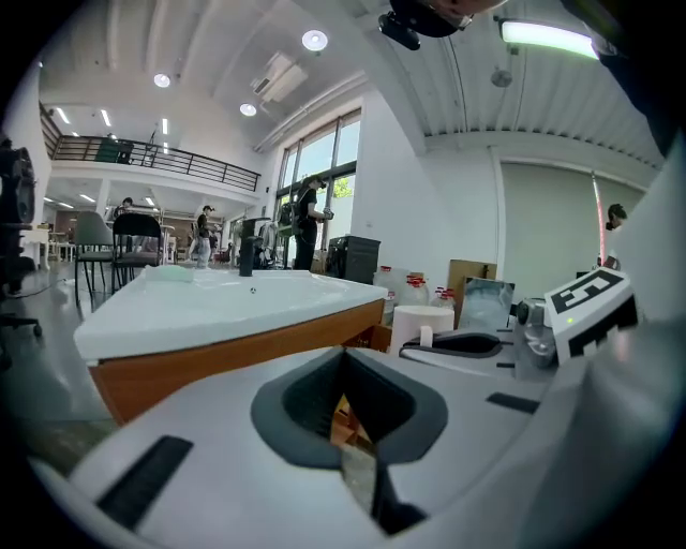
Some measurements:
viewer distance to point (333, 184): 3.56 m
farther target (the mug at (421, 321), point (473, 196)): point (473, 196)
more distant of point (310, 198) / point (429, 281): point (429, 281)
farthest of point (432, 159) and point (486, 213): point (432, 159)
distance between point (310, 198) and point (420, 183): 1.65 m
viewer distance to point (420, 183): 2.10 m
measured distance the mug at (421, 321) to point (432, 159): 2.80 m
